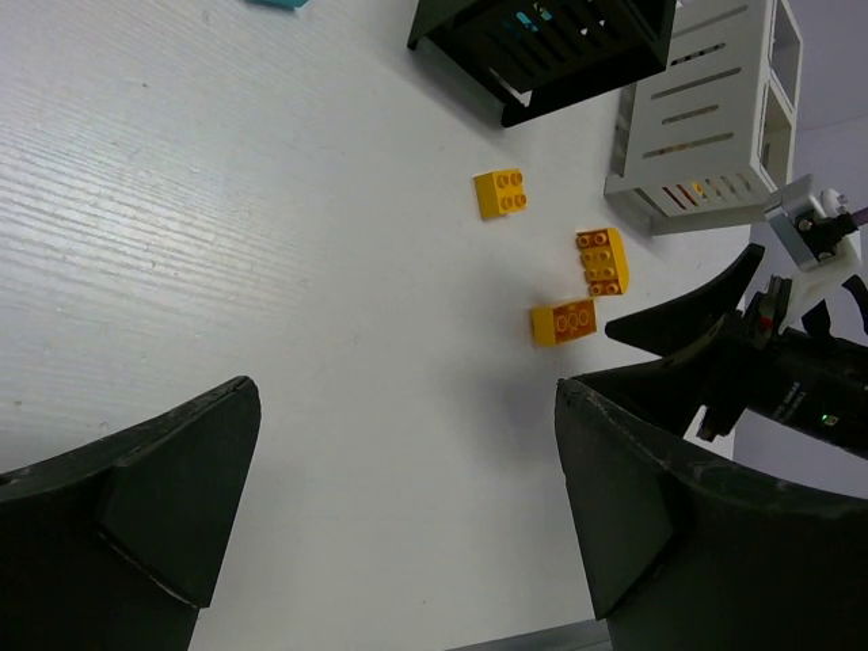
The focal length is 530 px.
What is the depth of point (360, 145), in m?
0.33
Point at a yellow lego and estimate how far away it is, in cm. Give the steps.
Position in the image: (502, 195)
Endpoints: (477, 198), (523, 189)
Size in the image = √((523 - 477)² + (198 - 189)²) = 47 px
Physical size ≈ 3.6 cm
Distance = focal length · physical size / size in the image = 530 · 3.6 / 47 = 40.6 cm
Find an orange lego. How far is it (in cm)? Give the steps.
Position in the image: (567, 322)
Endpoints: (561, 306), (568, 342)
Size in the image = √((568 - 561)² + (342 - 306)²) = 37 px
Physical size ≈ 3.1 cm
Distance = focal length · physical size / size in the image = 530 · 3.1 / 37 = 44.4 cm
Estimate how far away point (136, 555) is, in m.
0.09
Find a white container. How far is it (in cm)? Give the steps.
Position in the image: (712, 125)
Endpoints: (633, 108), (795, 123)
Size in the image = √((795 - 633)² + (123 - 108)²) = 163 px
Physical size ≈ 14.6 cm
Distance = focal length · physical size / size in the image = 530 · 14.6 / 163 = 47.5 cm
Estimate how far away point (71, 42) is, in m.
0.23
